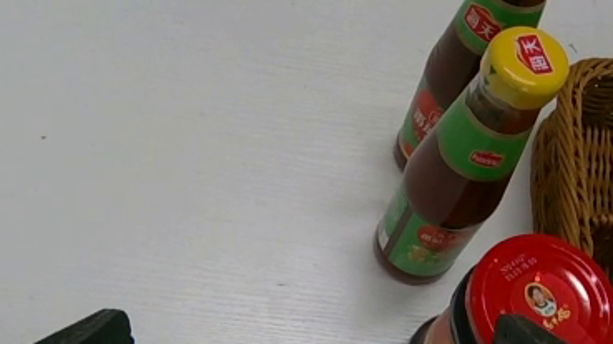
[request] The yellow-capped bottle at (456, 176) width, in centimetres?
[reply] roughly 4.1 centimetres
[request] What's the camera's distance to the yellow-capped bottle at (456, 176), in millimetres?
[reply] Close to 306 millimetres.
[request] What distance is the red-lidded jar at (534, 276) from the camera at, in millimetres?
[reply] Estimated at 277 millimetres.
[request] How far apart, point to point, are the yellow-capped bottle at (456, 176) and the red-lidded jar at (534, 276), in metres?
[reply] The distance is about 0.061 metres.
